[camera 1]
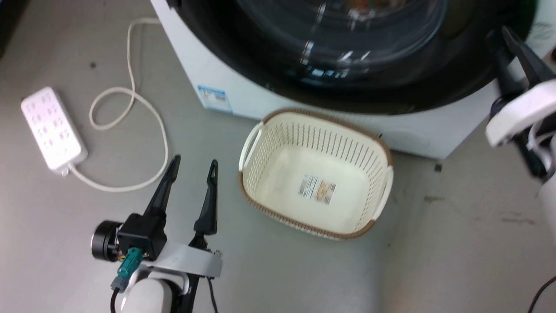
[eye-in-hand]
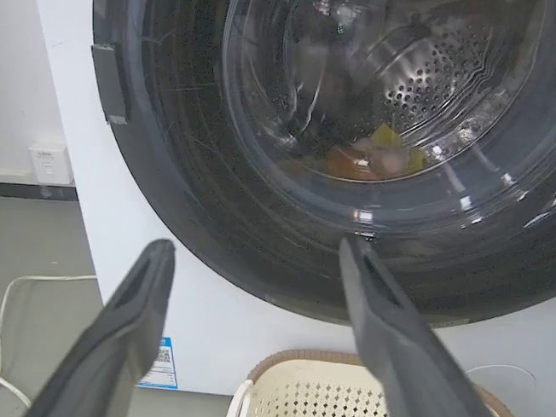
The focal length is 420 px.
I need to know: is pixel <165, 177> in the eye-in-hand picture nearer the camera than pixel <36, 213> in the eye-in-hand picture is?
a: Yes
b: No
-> a: Yes
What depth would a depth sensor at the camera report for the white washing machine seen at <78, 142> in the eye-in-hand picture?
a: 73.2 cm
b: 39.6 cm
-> b: 39.6 cm
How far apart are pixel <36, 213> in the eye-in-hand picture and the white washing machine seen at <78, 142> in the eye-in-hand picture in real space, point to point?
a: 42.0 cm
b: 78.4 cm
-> b: 78.4 cm
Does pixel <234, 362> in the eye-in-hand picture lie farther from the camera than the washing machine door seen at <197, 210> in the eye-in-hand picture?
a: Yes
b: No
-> a: Yes
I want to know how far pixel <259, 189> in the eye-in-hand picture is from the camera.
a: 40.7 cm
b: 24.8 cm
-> a: 40.7 cm
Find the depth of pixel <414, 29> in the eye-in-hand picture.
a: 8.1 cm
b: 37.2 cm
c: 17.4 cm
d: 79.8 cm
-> b: 37.2 cm
